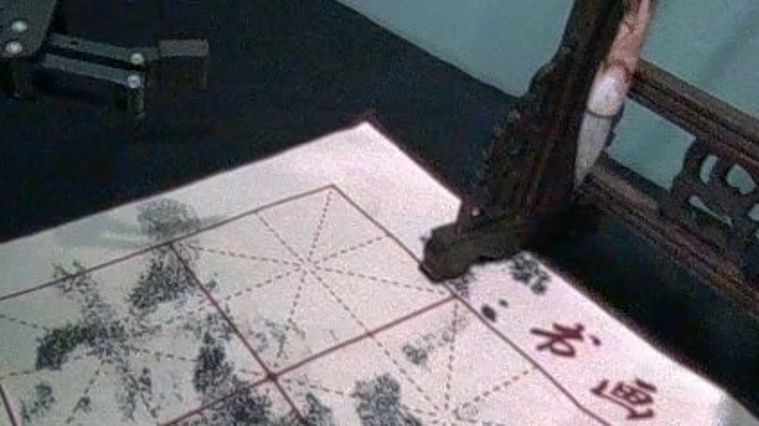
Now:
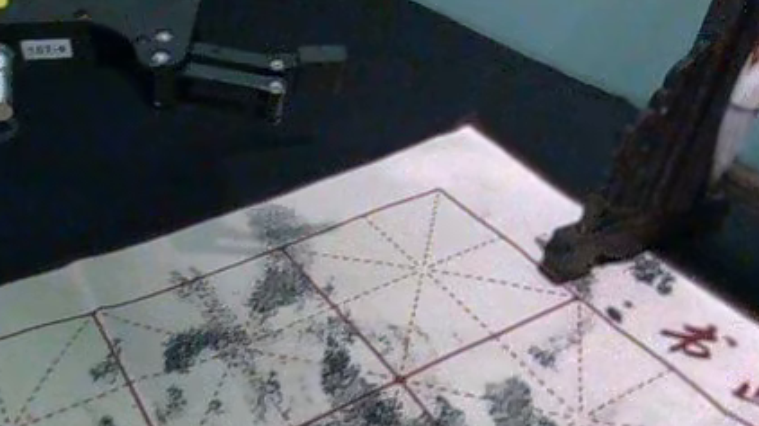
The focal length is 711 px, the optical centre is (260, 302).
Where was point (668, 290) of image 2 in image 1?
[542, 289]
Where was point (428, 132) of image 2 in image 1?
[327, 127]
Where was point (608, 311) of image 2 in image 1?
[483, 310]
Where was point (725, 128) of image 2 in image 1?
[584, 133]
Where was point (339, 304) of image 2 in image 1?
[219, 301]
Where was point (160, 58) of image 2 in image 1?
[14, 48]
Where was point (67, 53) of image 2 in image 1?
out of view
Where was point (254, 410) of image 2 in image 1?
[123, 408]
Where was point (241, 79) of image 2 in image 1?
[99, 73]
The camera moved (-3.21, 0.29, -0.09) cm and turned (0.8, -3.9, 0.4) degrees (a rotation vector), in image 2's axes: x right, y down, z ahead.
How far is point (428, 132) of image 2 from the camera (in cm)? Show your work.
In image 1: (327, 127)
Lens distortion: small
With the camera's turn undone = (327, 127) rotated by (-0.8, 3.9, -0.4) degrees = (375, 135)
Disparity in x = 375 - 428 = -53 px
Pixels from centre = 375 - 260 = 115 px
Depth = (focal length * move right - pixels from centre * move ahead) / disparity = (711 * (-3.21) - 115 * (-0.09)) / (-53) = (-2282.31 - (-10.35)) / (-53) = -2271.96 / (-53) = 42.9 cm
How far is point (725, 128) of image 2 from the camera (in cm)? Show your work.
In image 1: (584, 133)
Lens distortion: small
With the camera's turn undone = (584, 133) rotated by (-0.8, 3.9, -0.4) degrees = (642, 135)
Disparity in x = 642 - 725 = -83 px
Pixels from centre = 642 - 260 = 382 px
Depth = (focal length * move right - pixels from centre * move ahead) / disparity = (711 * (-3.21) - 382 * (-0.09)) / (-83) = (-2282.31 - (-34.38)) / (-83) = -2247.93 / (-83) = 27.1 cm
